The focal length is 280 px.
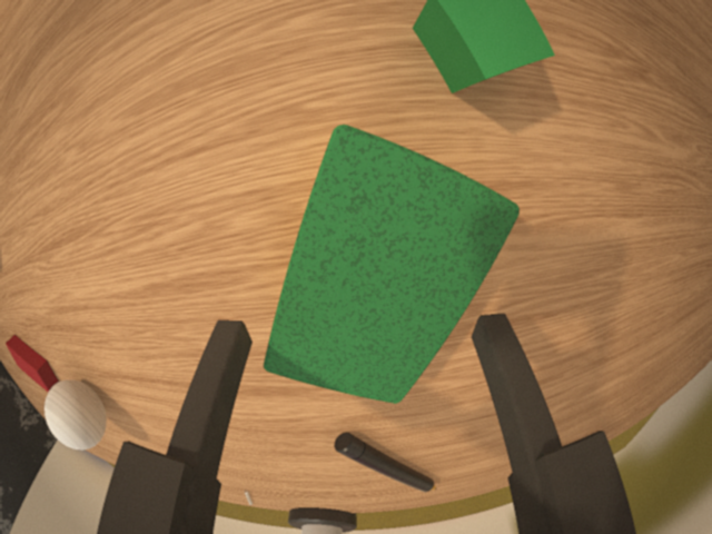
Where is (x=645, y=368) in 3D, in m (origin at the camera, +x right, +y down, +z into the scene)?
(0.296, 0.104, 0.158)

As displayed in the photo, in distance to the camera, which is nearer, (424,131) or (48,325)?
(424,131)

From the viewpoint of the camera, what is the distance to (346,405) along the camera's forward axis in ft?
0.475

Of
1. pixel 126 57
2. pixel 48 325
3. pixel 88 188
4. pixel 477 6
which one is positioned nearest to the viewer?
pixel 477 6

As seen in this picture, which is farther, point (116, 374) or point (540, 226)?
point (116, 374)

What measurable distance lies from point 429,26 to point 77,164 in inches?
6.51

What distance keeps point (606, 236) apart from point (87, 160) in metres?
0.262

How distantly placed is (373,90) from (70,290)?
0.694ft

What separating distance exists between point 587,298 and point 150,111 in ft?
0.752

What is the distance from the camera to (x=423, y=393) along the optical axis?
14.1 centimetres

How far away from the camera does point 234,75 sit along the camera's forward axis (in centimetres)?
7.5

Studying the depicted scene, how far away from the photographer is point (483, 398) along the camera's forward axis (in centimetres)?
14.7

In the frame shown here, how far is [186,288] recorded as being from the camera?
0.112 meters

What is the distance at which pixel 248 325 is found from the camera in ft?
0.394

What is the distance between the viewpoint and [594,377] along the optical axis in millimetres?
150

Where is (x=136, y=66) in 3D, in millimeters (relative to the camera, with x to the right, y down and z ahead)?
(-91, -83, 68)

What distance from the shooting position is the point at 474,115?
82 millimetres
